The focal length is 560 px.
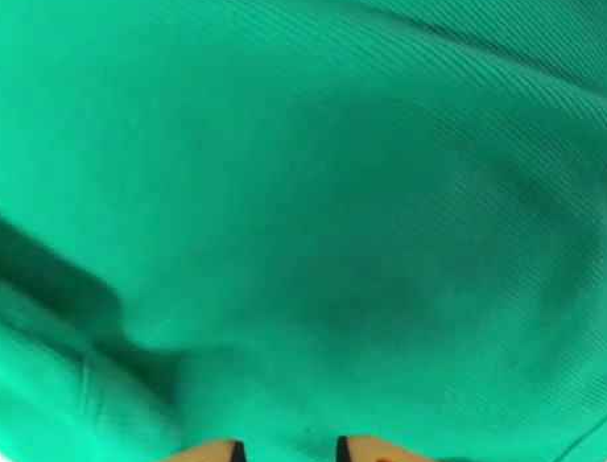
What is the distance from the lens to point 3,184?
4.66 inches

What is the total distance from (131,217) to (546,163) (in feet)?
0.339

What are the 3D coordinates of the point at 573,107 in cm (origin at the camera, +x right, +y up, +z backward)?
(7.1, 3.1, -13.0)

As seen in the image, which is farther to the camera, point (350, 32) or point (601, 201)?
point (601, 201)

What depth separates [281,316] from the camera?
133 mm

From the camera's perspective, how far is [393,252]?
0.133 m

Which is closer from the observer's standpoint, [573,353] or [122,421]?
[122,421]

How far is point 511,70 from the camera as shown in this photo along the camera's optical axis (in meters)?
0.125

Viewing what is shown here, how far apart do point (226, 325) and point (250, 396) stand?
2.2 cm

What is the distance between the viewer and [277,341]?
135 mm

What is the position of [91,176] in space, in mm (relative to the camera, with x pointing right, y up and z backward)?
(-48, 12, -120)

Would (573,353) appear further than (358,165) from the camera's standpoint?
Yes

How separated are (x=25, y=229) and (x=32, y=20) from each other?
50 mm

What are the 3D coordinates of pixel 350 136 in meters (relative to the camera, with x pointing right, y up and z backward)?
(0.011, 0.021, -0.123)

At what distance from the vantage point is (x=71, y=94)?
0.378ft

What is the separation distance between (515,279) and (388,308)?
3.6 cm

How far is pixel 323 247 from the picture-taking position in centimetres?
13.0

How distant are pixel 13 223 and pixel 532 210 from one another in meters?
0.130

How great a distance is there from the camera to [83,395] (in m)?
0.118

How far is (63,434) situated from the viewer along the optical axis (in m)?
0.124
